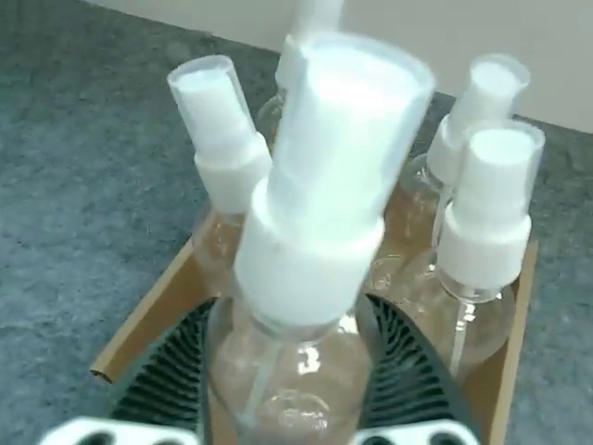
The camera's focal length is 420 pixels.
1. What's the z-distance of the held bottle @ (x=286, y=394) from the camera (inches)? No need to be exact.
About 4 in
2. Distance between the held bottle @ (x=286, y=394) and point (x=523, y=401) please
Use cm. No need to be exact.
About 16 cm
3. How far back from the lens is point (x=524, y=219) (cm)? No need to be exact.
About 11 cm
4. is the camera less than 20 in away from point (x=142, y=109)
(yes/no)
Yes
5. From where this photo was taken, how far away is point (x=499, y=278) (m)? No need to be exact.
About 0.12 m
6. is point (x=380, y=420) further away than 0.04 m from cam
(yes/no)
Yes
